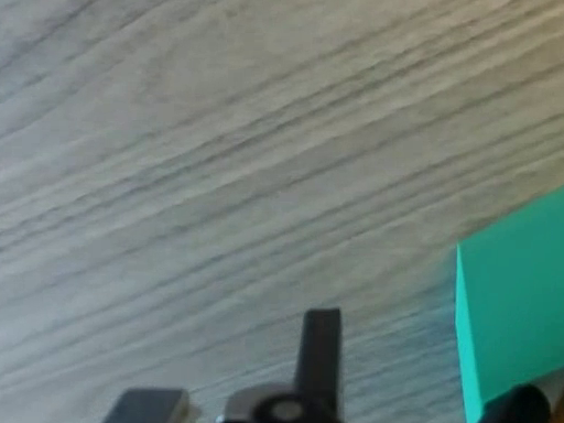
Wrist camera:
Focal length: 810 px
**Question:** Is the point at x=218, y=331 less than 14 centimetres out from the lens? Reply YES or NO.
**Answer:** NO

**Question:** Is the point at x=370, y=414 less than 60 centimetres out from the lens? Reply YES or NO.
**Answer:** YES

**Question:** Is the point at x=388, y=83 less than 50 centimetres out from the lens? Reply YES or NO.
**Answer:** YES

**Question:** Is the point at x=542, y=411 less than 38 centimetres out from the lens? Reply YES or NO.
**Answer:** YES

